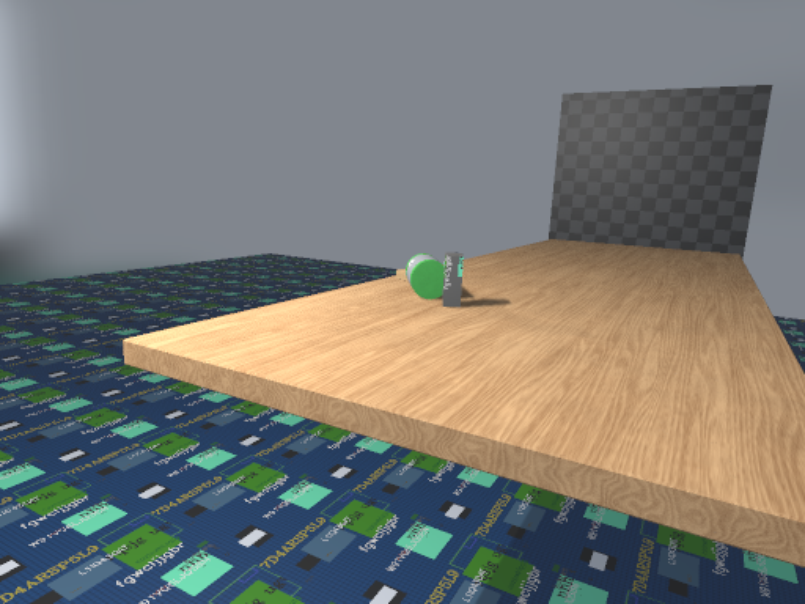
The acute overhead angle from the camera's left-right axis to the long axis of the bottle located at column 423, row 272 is 85°.
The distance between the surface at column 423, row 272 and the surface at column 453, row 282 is 68 mm.
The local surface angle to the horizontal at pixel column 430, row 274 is 90°.
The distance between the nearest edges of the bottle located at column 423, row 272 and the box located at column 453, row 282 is 20 mm.
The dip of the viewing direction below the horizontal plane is 12°.
